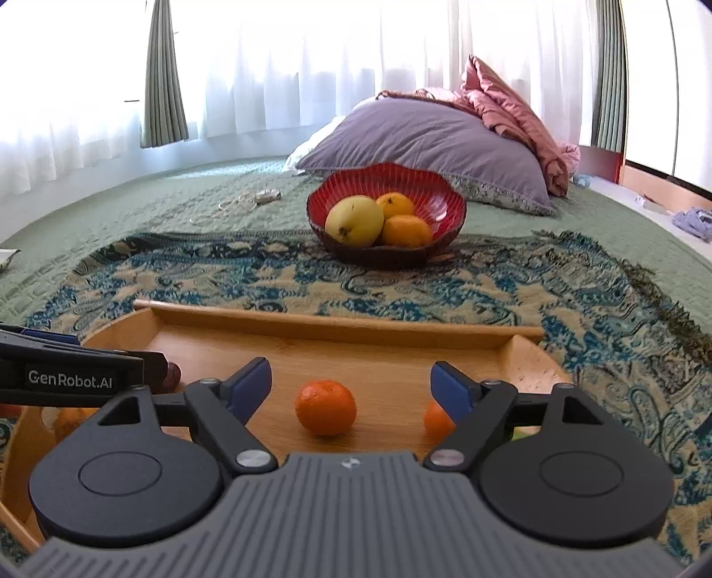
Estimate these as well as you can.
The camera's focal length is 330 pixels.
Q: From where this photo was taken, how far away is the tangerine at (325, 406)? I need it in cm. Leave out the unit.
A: 17.8
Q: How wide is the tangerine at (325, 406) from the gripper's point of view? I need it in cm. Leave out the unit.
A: 3.6
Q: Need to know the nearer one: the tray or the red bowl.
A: tray
